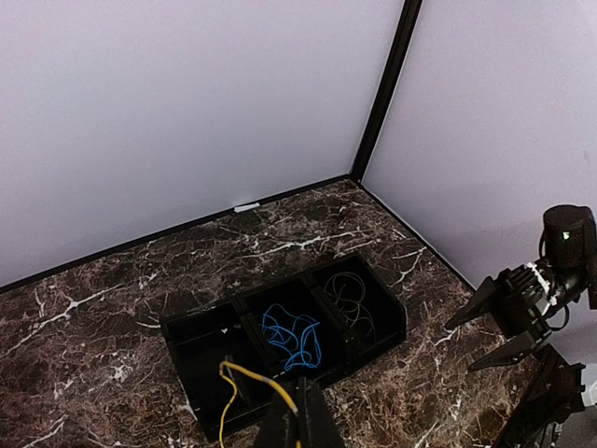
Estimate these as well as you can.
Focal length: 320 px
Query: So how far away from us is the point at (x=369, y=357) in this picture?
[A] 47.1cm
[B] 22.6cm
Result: A
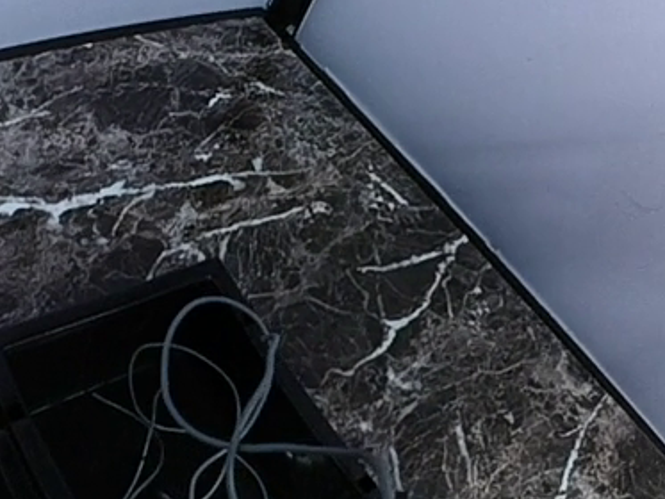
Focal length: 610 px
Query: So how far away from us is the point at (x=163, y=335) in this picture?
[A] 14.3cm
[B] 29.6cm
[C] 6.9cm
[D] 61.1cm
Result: B
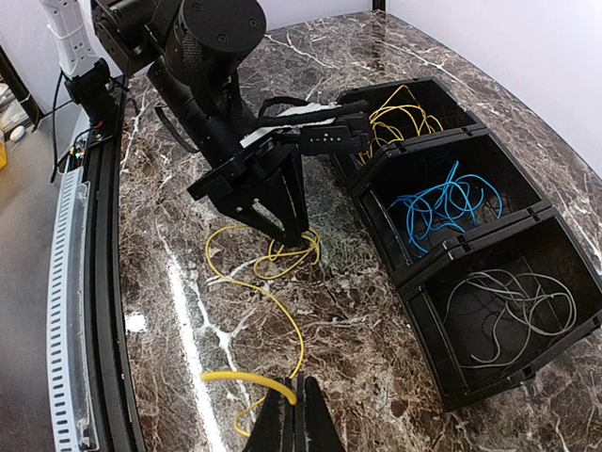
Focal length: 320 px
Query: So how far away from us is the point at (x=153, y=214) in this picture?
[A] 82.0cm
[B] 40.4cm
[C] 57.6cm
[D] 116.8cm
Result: B
